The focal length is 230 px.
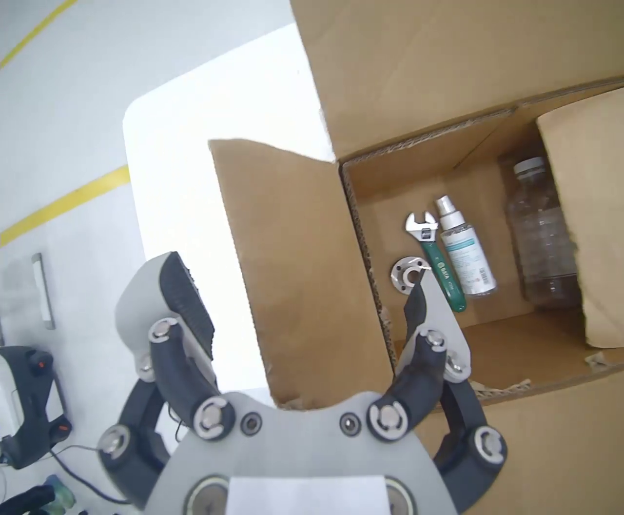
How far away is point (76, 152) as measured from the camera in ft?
3.938

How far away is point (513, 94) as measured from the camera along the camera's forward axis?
0.168 meters

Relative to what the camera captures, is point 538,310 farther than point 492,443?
Yes

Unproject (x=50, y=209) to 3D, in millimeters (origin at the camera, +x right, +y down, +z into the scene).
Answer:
(-1439, -290, 1227)

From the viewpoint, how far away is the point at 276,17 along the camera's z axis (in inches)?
39.18

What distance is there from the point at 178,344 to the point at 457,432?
0.091 m

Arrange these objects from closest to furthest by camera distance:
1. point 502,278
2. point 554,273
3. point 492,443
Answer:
1. point 492,443
2. point 554,273
3. point 502,278

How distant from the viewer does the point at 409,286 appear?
1.063ft

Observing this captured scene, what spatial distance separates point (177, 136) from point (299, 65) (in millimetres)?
246

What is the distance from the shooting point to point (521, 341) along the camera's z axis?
244mm

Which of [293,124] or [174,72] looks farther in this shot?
[174,72]

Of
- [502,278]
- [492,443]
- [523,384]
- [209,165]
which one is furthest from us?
[209,165]

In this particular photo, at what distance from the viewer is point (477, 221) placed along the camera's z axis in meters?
0.318

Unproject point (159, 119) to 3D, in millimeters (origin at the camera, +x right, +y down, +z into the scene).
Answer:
(-272, -266, 423)

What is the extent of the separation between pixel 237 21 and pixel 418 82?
137.8 centimetres

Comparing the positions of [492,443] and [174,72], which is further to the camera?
[174,72]

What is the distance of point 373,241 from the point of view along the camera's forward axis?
344 millimetres

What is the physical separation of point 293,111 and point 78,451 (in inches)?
81.51

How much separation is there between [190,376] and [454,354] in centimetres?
8.7

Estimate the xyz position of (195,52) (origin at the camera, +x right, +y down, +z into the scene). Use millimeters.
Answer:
(-525, -1014, 1070)

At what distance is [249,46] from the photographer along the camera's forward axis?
383mm

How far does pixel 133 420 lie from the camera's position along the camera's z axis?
0.068m
